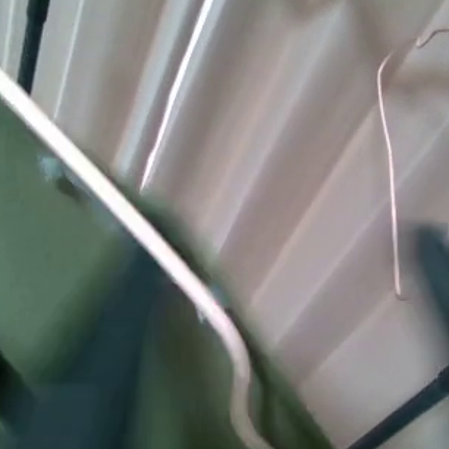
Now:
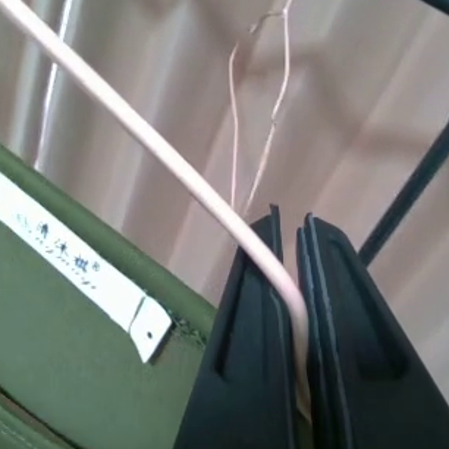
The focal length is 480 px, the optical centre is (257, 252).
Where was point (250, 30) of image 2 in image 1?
[414, 42]
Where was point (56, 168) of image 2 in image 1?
[170, 163]
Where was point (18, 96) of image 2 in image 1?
[143, 87]
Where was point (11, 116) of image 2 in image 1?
[132, 107]
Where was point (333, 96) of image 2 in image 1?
out of view
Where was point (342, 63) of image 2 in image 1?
out of view
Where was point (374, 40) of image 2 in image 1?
out of view
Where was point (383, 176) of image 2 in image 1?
out of view
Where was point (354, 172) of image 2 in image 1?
out of view
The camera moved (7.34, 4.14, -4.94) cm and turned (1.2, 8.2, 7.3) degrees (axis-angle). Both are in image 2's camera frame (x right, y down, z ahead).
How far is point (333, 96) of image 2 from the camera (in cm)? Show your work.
In image 1: out of view, so can't triangulate
Depth ≈ 66.1 cm
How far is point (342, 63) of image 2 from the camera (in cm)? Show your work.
In image 1: out of view, so can't triangulate
Depth ≈ 63.4 cm
